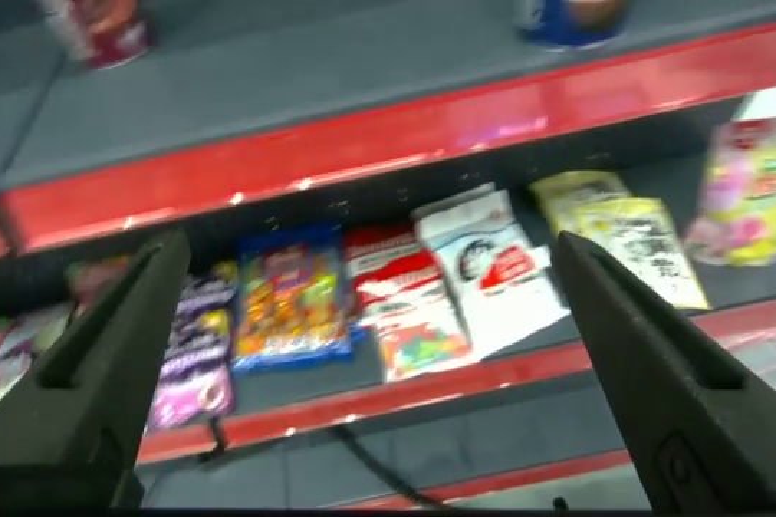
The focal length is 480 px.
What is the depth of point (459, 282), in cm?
66.3
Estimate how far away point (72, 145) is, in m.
0.34
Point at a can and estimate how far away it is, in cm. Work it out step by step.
Pixel: (558, 22)
Edge pixels: (518, 23), (622, 23)
Apparent span = 622 − 518 = 104 px
Physical span ≈ 6.4 cm
Depth = focal length × physical span / apparent span = 480 × 6.4 / 104 = 29.5 cm
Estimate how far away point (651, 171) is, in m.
0.78
